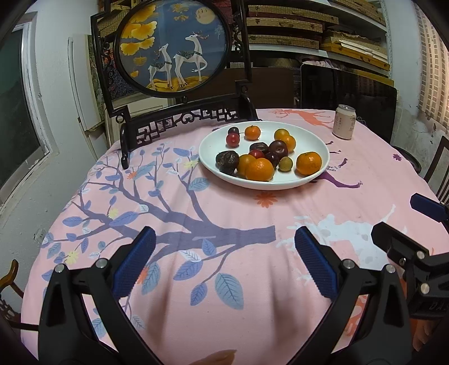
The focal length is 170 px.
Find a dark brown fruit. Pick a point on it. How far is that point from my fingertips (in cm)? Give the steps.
Where the fingertips would meet: at (223, 222), depth ≈ 13.1 cm
Dark brown fruit: at (278, 147), depth ≈ 29.4 cm
Ahead = object depth - fingertip depth = 29.4 - 13.1 = 16.3 cm
Right of the fingertips ≈ 9.6 cm
Down from the fingertips ≈ -8.9 cm
Straight-line distance = sqrt(ahead^2 + right^2 + down^2) = sqrt(16.3^2 + 9.6^2 + (-8.9)^2) = 20.9 cm
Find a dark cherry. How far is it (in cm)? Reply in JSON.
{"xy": [261, 146], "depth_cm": 32.7}
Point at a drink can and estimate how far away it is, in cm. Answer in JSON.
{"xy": [345, 114], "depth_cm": 35.6}
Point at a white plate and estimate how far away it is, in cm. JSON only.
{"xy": [212, 145], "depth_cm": 36.9}
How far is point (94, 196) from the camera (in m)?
0.292
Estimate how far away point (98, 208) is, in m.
0.265
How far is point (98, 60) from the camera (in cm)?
25.4
